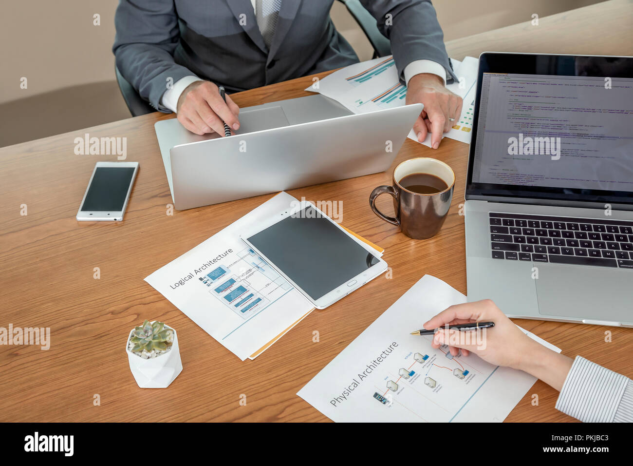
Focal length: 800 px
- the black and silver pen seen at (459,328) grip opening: 0.9 centimetres
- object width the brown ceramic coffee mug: 9.6 centimetres
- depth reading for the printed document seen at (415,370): 90.6 centimetres
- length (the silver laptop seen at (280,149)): 33.0 centimetres
